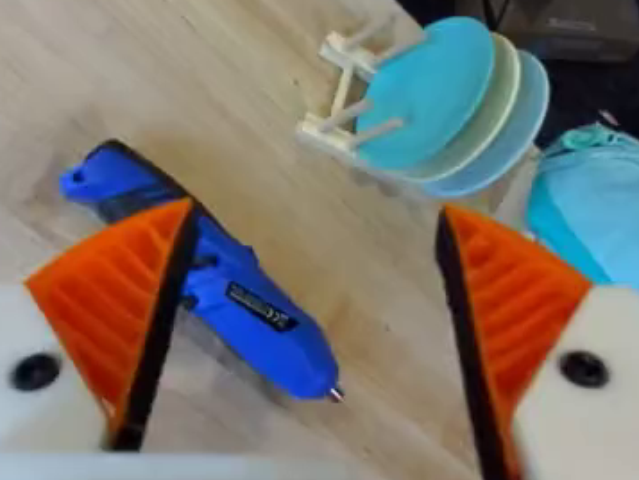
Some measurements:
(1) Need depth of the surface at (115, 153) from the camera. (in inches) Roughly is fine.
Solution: 14 in.
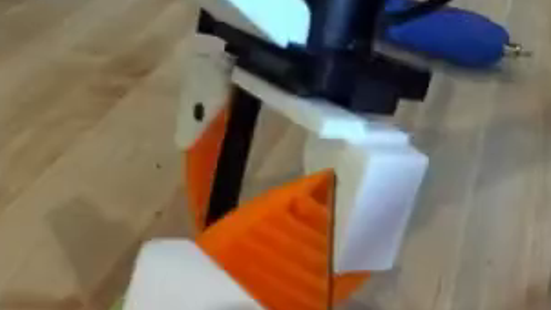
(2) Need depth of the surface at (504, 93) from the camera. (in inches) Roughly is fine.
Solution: 21 in.
